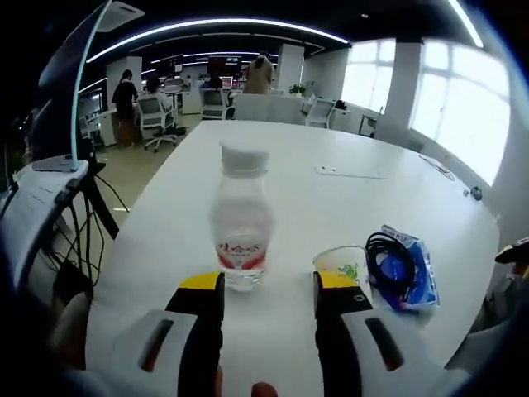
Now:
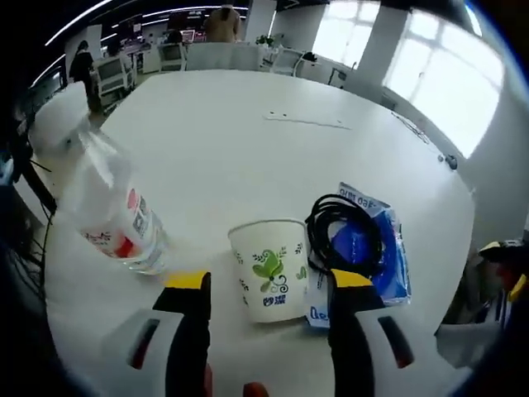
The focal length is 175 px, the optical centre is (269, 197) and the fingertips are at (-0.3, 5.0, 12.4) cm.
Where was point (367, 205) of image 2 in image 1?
[403, 240]
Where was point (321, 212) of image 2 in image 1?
[371, 246]
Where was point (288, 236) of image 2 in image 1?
[358, 256]
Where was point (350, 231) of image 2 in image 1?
[391, 259]
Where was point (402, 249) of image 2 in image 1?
[431, 271]
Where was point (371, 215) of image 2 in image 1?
[406, 247]
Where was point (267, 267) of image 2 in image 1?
[347, 275]
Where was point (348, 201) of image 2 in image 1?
[390, 237]
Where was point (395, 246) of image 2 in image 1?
[425, 268]
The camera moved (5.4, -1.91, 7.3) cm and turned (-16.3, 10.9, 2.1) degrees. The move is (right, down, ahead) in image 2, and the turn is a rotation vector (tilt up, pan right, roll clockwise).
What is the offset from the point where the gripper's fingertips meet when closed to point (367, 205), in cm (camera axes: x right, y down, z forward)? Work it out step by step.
In image 1: (403, 240)
Lens distortion: too large to triangulate
Estimated depth ~ 23.7 cm
Right of the camera ~ 14.9 cm
Down from the camera ~ 1.3 cm
Offset = (right, down, depth) - fingertips = (14.9, 1.3, 23.7) - (-0.3, 5.0, 12.4) = (15.2, -3.7, 11.3) cm
Is that point where the fingertips would close? no
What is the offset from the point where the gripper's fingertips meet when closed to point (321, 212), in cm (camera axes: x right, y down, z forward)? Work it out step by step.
In image 1: (371, 246)
Lens distortion: too large to triangulate
Estimated depth ~ 21.2 cm
Right of the camera ~ 6.6 cm
Down from the camera ~ 1.9 cm
Offset = (right, down, depth) - fingertips = (6.6, 1.9, 21.2) - (-0.3, 5.0, 12.4) = (6.9, -3.1, 8.8) cm
Is that point where the fingertips would close? no
